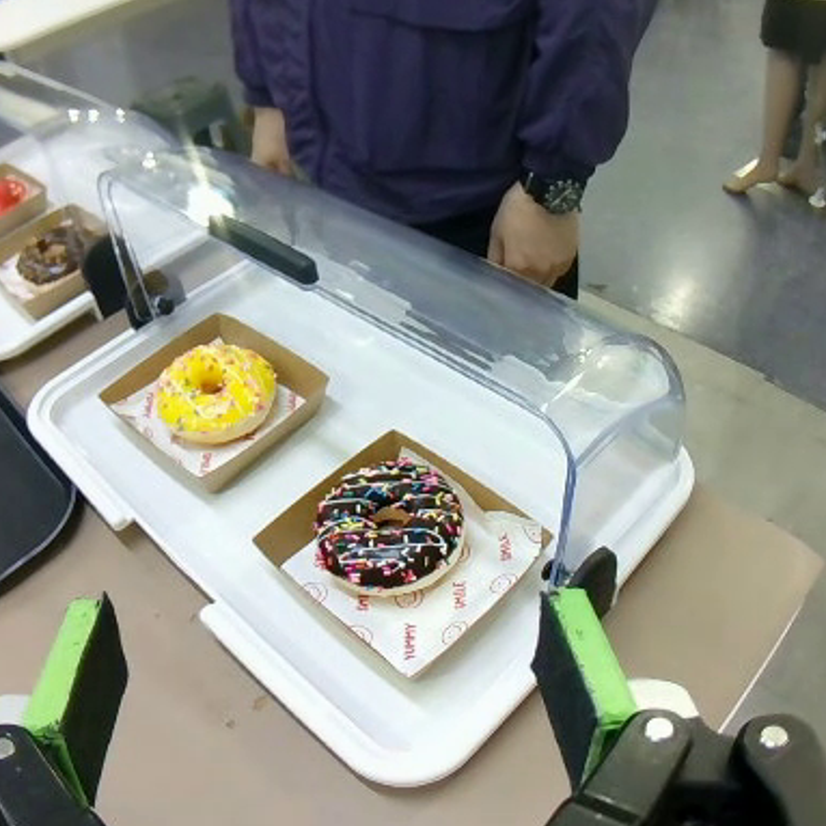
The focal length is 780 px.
Let me know the depth of the yellow donut.
A) 0.335 meters
B) 0.610 meters
Answer: B
Tell me the distance from the viewpoint to the square brown cardboard holder located at (294, 369).
A) 0.606 meters
B) 1.259 meters
C) 0.292 meters
Answer: A
I'd like to know the width of the yellow donut.
A) 0.203 meters
B) 0.093 meters
C) 0.043 meters
Answer: B
